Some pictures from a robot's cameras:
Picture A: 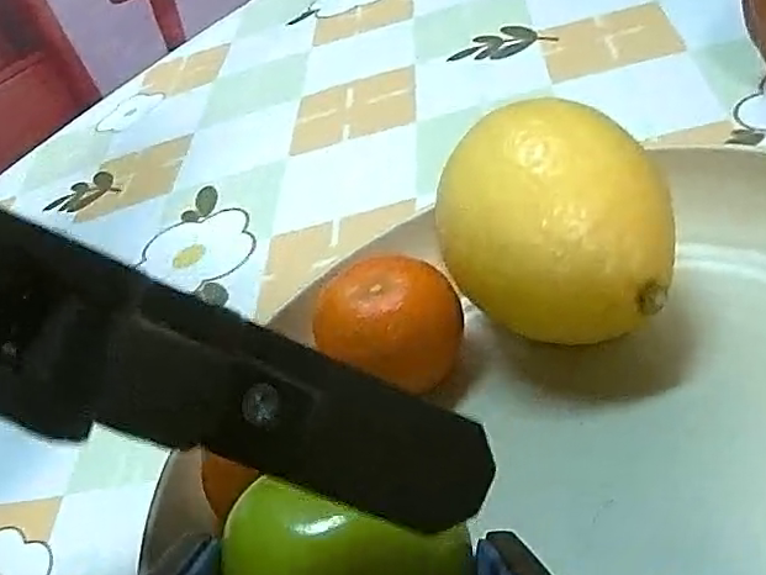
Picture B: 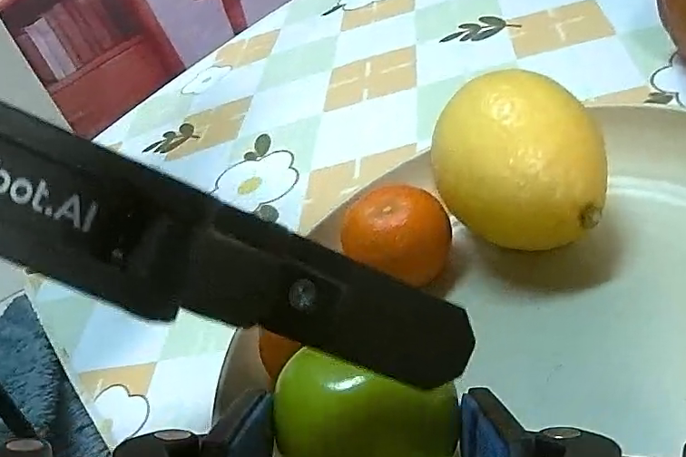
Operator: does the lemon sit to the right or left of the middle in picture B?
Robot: right
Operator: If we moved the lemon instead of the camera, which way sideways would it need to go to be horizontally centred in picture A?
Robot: left
